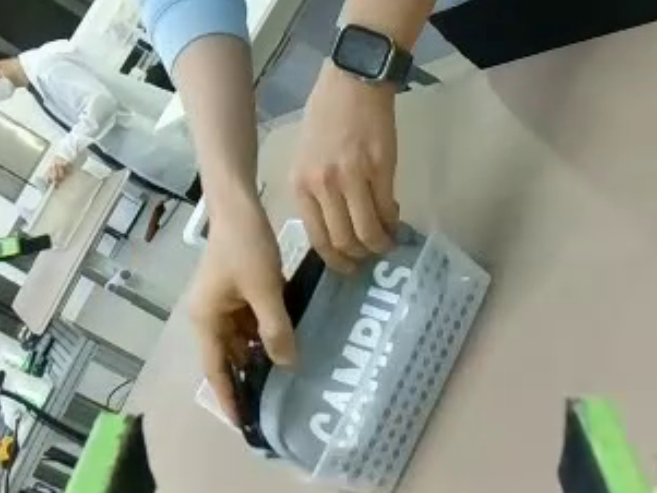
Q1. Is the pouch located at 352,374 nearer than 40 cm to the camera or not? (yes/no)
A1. No.

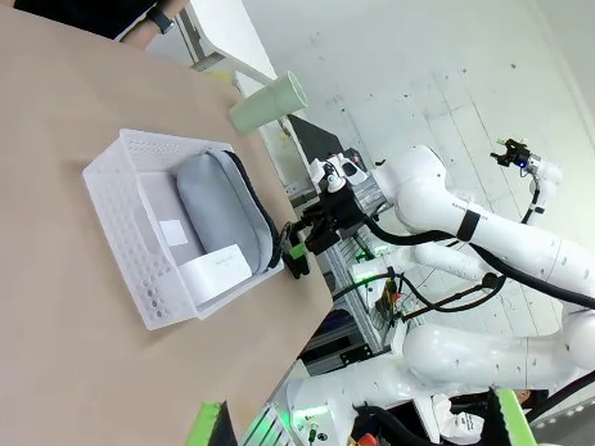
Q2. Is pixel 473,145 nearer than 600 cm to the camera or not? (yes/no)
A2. Yes.

